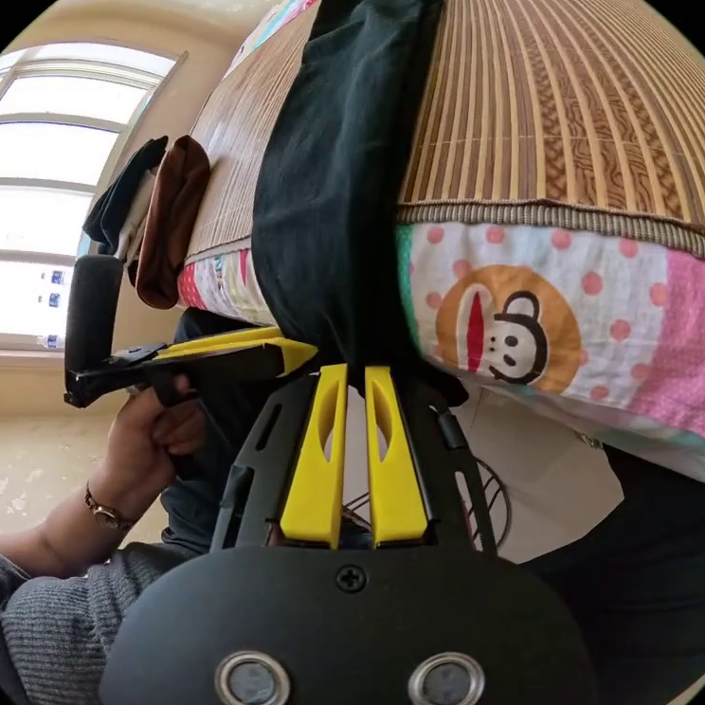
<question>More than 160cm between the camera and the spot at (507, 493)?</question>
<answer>nope</answer>
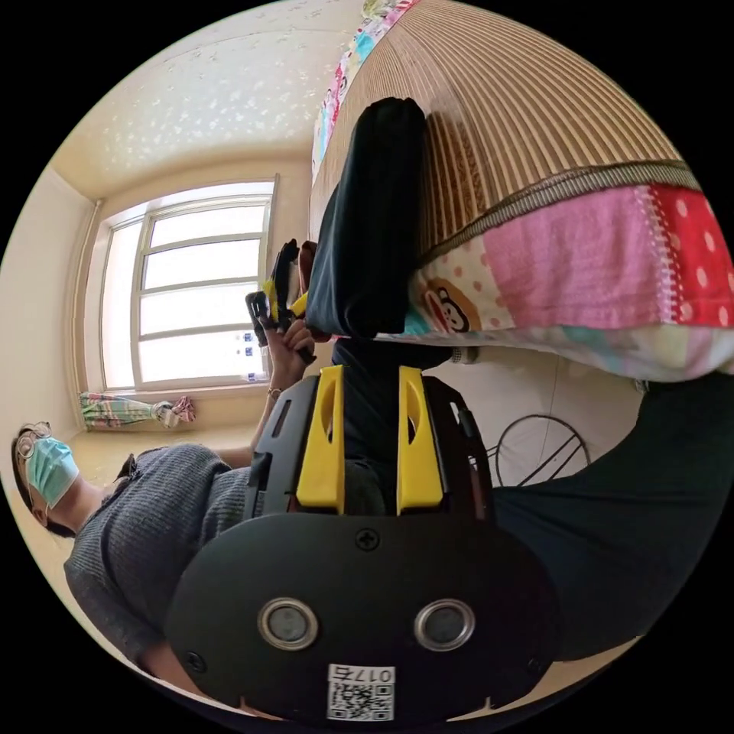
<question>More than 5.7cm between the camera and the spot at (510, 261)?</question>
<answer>yep</answer>
